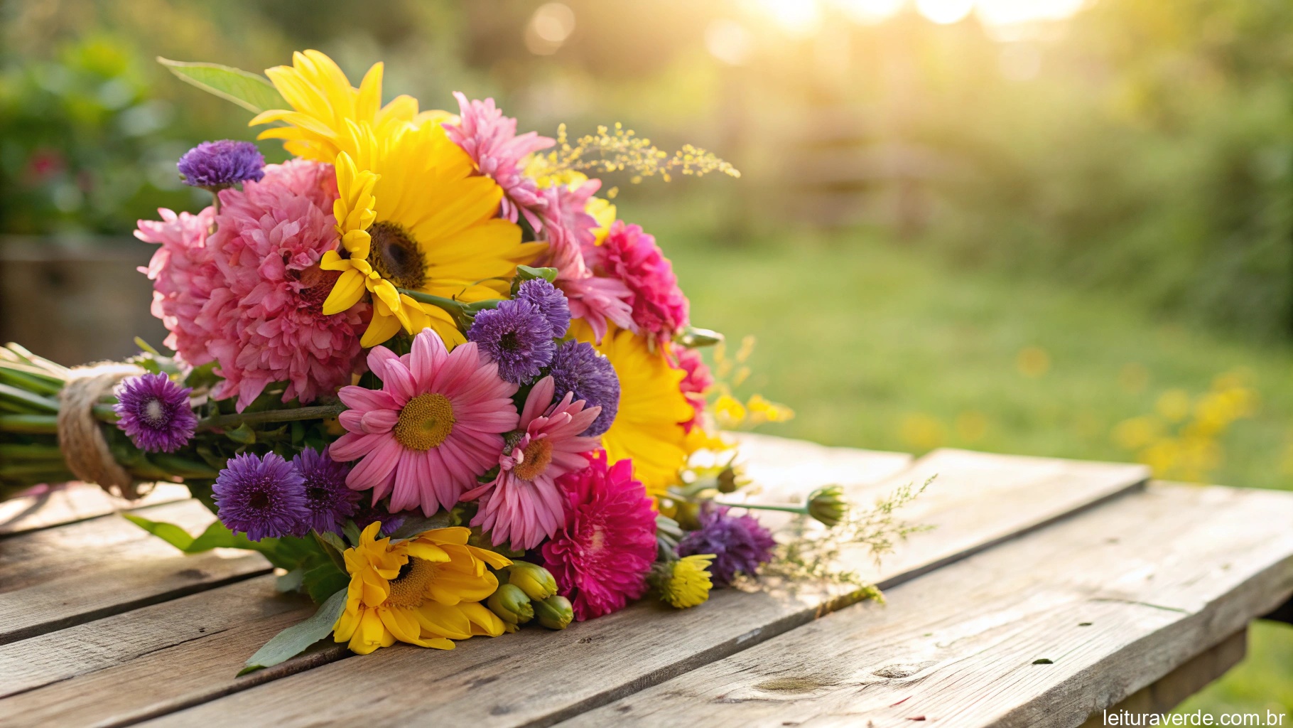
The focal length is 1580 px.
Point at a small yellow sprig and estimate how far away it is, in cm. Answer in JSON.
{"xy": [622, 158], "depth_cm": 72.1}
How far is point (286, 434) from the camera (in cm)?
66.6
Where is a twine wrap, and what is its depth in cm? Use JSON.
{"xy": [88, 431], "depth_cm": 72.5}
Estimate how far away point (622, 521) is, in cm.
66.1
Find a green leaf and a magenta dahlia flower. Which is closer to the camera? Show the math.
Green leaf: at (209, 539), depth ≈ 70.6 cm
Magenta dahlia flower: at (280, 288), depth ≈ 62.7 cm
Depths: 62.7 < 70.6
Closer: magenta dahlia flower
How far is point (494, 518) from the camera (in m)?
0.634
